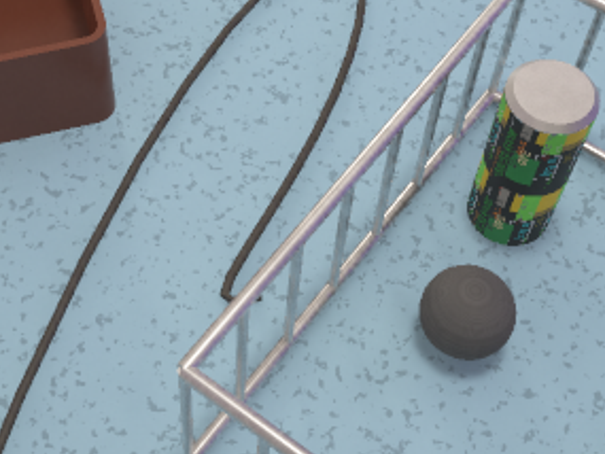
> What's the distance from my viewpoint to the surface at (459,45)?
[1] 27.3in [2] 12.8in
1
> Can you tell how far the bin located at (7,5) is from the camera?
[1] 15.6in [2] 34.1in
2
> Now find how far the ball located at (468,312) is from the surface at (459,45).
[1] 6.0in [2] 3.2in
1
